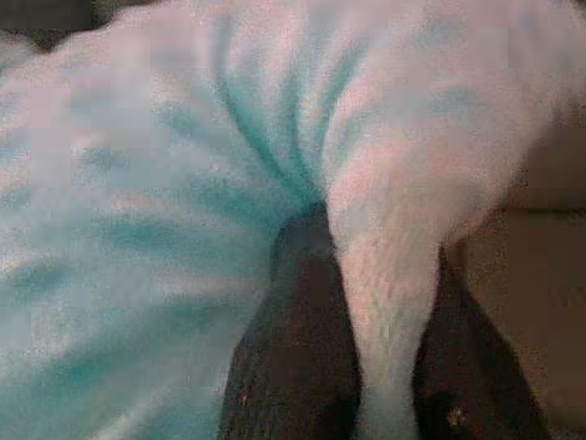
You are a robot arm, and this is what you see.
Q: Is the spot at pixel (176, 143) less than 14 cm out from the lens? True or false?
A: true
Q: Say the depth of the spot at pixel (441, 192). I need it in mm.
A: 74 mm
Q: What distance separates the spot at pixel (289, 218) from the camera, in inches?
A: 4.1 in
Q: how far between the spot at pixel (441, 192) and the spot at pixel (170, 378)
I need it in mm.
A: 52 mm
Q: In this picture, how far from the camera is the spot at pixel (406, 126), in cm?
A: 8.3 cm
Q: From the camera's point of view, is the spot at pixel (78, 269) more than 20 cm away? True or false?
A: false
